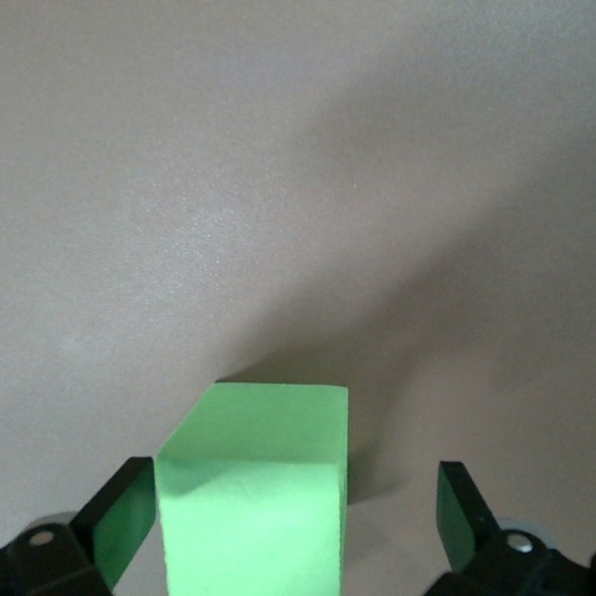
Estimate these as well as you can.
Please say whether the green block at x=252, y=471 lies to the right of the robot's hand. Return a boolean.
false
